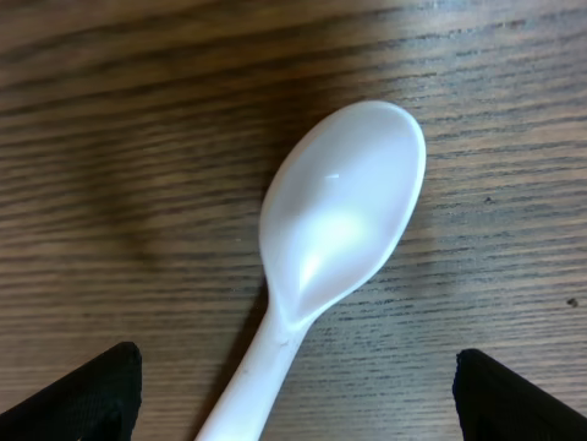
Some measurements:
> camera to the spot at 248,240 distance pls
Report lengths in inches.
4.2 inches
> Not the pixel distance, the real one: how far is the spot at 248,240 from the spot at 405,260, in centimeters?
4.2 centimeters
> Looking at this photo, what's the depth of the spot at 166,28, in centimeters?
8.4 centimeters
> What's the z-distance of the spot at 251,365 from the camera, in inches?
4.5 inches
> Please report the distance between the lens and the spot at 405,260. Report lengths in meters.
0.105 meters
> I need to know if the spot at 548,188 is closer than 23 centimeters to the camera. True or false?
True
